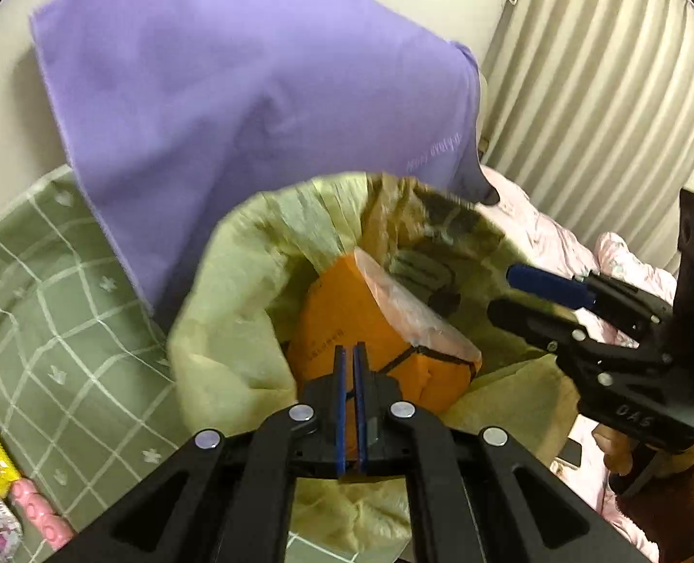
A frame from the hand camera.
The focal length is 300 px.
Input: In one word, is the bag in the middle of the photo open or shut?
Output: Open
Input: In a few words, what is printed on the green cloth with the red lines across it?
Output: Small motifs; the lines are white, not red.
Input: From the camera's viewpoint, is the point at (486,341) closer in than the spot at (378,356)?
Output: no
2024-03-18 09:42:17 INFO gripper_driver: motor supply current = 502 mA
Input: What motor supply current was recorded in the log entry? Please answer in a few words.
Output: 502 mA
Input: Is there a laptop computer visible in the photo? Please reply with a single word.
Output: No
